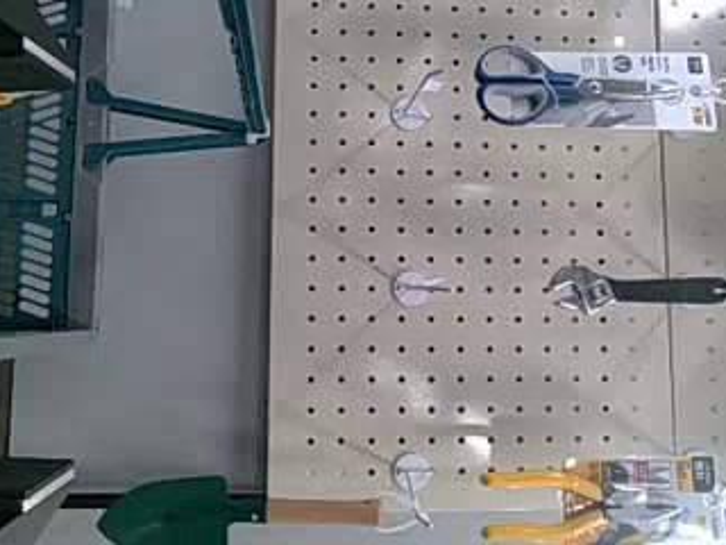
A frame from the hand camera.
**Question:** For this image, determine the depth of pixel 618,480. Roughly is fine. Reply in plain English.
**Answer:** Measured from the camera, pixel 618,480 is 0.40 m away.

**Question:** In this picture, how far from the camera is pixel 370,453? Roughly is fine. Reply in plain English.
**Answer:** Measured from the camera, pixel 370,453 is 0.47 m away.

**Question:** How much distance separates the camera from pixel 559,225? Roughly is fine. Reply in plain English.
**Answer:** From the lens, pixel 559,225 is about 0.51 m away.

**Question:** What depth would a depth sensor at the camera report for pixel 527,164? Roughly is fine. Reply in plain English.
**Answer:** The estimated depth of pixel 527,164 from the camera is 0.51 m.

